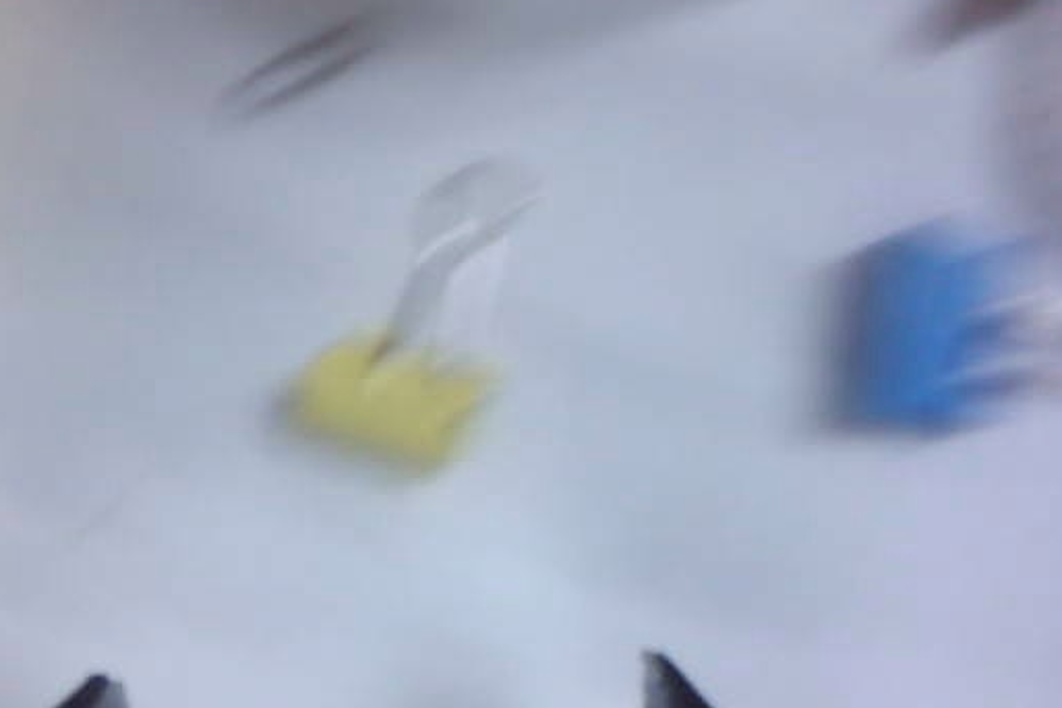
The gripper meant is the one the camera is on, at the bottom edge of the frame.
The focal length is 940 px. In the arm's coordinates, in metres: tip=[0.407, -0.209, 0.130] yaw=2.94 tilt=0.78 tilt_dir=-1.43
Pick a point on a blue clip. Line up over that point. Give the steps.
Blue clip: at (924, 334)
Where the gripper would land: (510, 637)
Error right in the picture ≈ 0.058 m
Error up in the picture ≈ 0.044 m
Picture right, in the arm's axes = (cos(yaw), sin(yaw)) = (cos(2.94), sin(2.94)) = (-0.980, 0.200)
Picture up, in the arm's axes = (-sin(yaw), cos(yaw)) = (-0.200, -0.980)
Move = error right × picture right + error up × picture up = 0.058 × (-0.980, 0.200) + 0.044 × (-0.200, -0.980) = (-0.066, -0.032) m
Goal = tip + move = (0.407, -0.209) + (-0.066, -0.032) = (0.341, -0.241) m
Length of the move = √((-0.066)² + (-0.032)²) = 0.073 m
Lined up already (within 0.02 m)? 0.073 ≥ 0.02, so no
